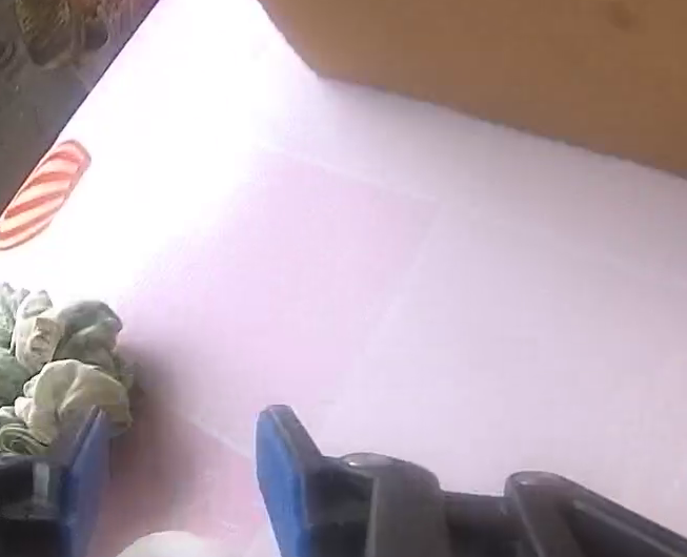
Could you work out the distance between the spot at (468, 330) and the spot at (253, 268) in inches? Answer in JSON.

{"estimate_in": 3.7}

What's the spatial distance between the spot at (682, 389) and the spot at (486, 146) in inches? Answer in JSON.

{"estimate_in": 4.5}

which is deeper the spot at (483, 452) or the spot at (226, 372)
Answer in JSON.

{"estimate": "spot at (226, 372)"}

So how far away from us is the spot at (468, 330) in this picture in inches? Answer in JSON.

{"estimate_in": 10.6}

